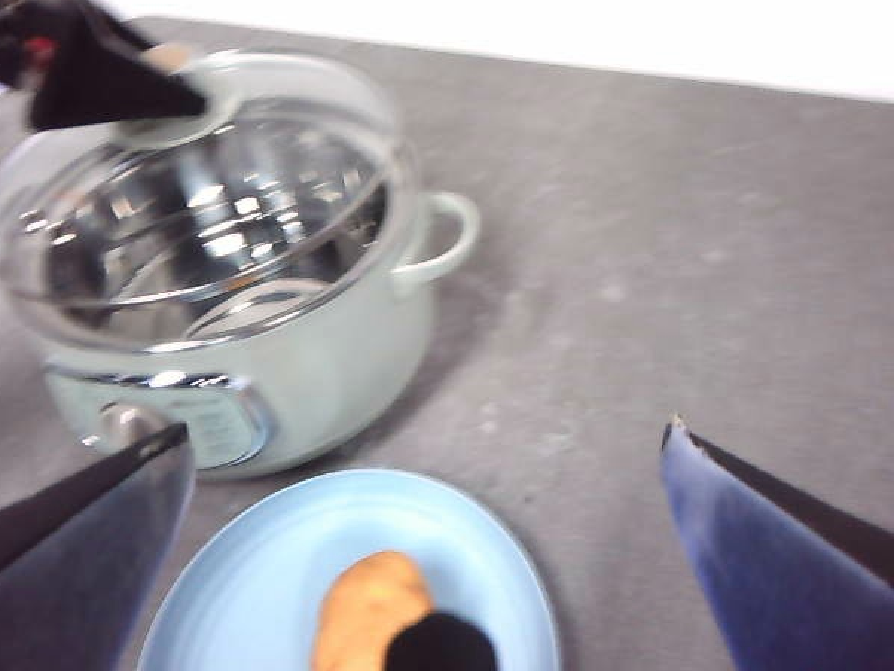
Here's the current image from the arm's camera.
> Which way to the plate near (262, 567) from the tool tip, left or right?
left
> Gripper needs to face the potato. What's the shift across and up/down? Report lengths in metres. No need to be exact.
left by 0.03; down by 0.16
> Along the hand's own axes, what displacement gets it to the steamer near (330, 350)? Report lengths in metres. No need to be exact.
left by 0.05; down by 0.07; forward by 0.21
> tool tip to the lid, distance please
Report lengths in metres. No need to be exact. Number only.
0.40
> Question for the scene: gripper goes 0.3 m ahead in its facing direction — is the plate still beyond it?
no
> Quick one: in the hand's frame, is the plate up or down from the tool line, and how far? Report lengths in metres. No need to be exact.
down by 0.19
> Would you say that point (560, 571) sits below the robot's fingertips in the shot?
yes
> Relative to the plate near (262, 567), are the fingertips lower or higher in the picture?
higher
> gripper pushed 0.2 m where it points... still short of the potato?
no
